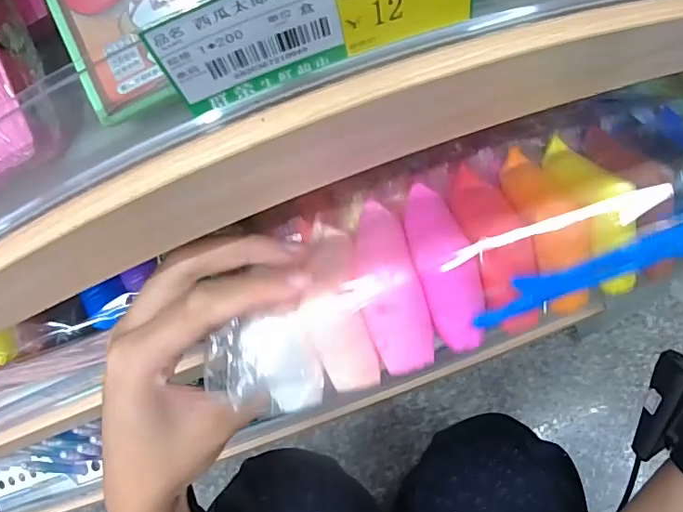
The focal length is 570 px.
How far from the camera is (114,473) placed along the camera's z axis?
8.75 inches

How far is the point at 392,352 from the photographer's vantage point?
209 mm

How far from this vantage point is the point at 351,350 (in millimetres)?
210

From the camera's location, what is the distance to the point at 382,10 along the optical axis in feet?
0.439

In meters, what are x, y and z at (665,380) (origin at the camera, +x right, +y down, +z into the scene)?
(0.205, 0.073, 0.312)

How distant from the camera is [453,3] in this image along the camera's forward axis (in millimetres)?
138

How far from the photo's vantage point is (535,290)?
197 millimetres

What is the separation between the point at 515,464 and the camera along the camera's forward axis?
1.116 feet

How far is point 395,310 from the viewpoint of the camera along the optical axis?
0.673 feet

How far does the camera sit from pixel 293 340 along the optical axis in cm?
20.8
